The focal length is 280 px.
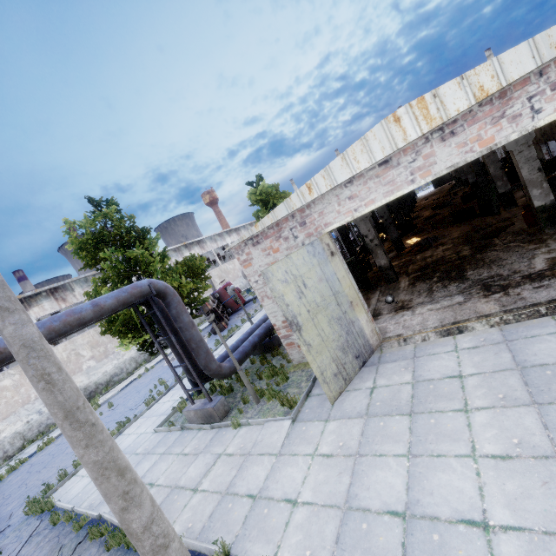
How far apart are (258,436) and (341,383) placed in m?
2.65

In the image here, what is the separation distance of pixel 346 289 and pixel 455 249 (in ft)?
28.2

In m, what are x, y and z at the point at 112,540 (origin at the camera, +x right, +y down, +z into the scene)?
(-3.74, 5.95, 6.29)

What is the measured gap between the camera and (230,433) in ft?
27.3

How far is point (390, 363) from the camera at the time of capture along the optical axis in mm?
7684

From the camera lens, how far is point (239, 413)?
30.2ft

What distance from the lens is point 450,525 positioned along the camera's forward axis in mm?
3697

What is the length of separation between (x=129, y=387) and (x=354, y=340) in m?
19.9

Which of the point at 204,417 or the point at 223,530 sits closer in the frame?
the point at 223,530

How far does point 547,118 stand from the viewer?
5531 mm

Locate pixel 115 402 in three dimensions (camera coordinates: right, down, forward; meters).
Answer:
(-11.08, 8.48, 18.91)

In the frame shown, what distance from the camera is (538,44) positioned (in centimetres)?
511

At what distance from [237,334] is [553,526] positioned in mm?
17620

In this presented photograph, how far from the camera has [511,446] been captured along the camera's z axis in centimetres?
423

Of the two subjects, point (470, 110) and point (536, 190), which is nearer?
point (470, 110)

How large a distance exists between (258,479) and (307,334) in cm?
334

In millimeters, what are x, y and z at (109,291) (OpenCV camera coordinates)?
(-6610, 527, 10875)

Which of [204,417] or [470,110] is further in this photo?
[204,417]

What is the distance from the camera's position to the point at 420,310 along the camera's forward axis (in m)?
9.48

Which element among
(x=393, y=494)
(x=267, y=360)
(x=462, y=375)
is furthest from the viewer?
(x=267, y=360)

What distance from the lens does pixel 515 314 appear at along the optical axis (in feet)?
22.5

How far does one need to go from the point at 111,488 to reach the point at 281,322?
6870 millimetres

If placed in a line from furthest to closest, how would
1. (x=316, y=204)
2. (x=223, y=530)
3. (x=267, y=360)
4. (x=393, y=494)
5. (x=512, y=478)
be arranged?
(x=267, y=360), (x=316, y=204), (x=223, y=530), (x=393, y=494), (x=512, y=478)
